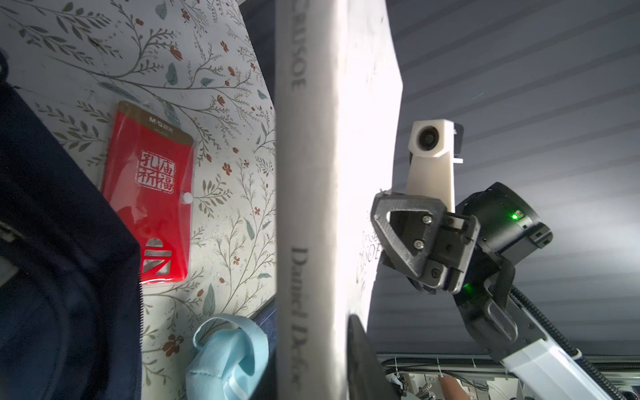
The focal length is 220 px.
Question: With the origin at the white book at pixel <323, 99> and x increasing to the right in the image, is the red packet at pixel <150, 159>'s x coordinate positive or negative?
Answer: Negative

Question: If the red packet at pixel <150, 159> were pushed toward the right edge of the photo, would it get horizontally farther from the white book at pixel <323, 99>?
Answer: No

